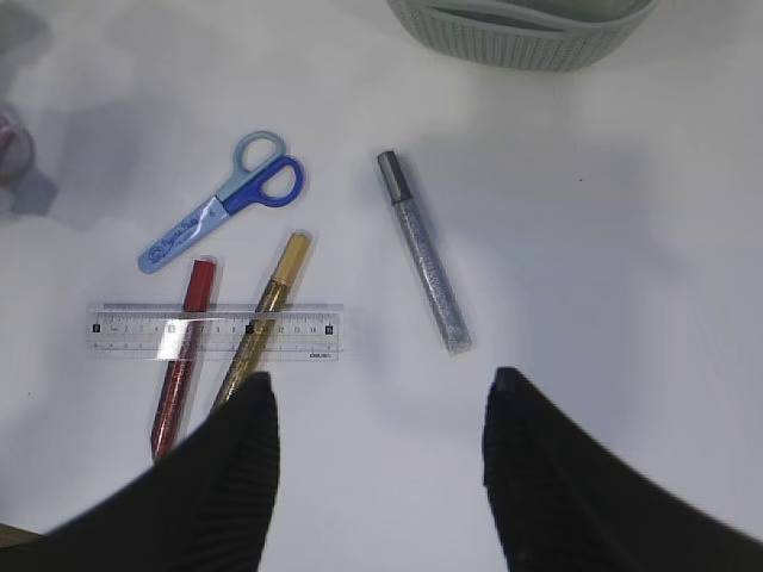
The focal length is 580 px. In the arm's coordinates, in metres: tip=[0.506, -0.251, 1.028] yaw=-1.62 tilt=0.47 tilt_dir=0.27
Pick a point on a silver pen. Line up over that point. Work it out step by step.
Silver pen: at (448, 318)
Going straight down, the gripper lands at: (429, 311)
Gap right in the picture ≈ 0.011 m
Gap up in the picture ≈ -0.004 m
Picture right, in the arm's axes = (cos(yaw), sin(yaw)) = (cos(-1.62), sin(-1.62)) = (-0.049, -0.999)
Picture up, in the arm's axes = (-sin(yaw), cos(yaw)) = (0.999, -0.049)
Move = gap right · picture right + gap up · picture up = 0.011 · (-0.049, -0.999) + (-0.004) · (0.999, -0.049) = (-0.005, -0.011) m
New position = tip + move = (0.506, -0.251) + (-0.005, -0.011) = (0.501, -0.262) m
Length of the move = √((-0.005)² + (-0.011)²) = 0.012 m
Already lined up (within 0.02 m)? 0.012 < 0.02, so yes
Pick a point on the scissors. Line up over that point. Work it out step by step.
Scissors: at (242, 190)
Going straight down, the gripper lands at: (429, 311)
Gap right in the picture ≈ -0.120 m
Gap up in the picture ≈ 0.076 m
Picture right, in the arm's axes = (cos(yaw), sin(yaw)) = (cos(-1.62), sin(-1.62)) = (-0.049, -0.999)
Picture up, in the arm's axes = (-sin(yaw), cos(yaw)) = (0.999, -0.049)
Move = gap right · picture right + gap up · picture up = -0.120 · (-0.049, -0.999) + 0.076 · (0.999, -0.049) = (0.082, 0.116) m
New position = tip + move = (0.506, -0.251) + (0.082, 0.116) = (0.588, -0.135) m
Length of the move = √(0.082² + 0.116²) = 0.142 m
Already lined up (within 0.02 m)? 0.142 ≥ 0.02, so no
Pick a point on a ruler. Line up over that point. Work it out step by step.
Ruler: at (123, 330)
Going straight down, the gripper lands at: (429, 311)
Gap right in the picture ≈ -0.199 m
Gap up in the picture ≈ -0.015 m
Picture right, in the arm's axes = (cos(yaw), sin(yaw)) = (cos(-1.62), sin(-1.62)) = (-0.049, -0.999)
Picture up, in the arm's axes = (-sin(yaw), cos(yaw)) = (0.999, -0.049)
Move = gap right · picture right + gap up · picture up = -0.199 · (-0.049, -0.999) + (-0.015) · (0.999, -0.049) = (-0.005, 0.200) m
New position = tip + move = (0.506, -0.251) + (-0.005, 0.200) = (0.501, -0.051) m
Length of the move = √((-0.005)² + 0.200²) = 0.200 m
Already lined up (within 0.02 m)? 0.200 ≥ 0.02, so no
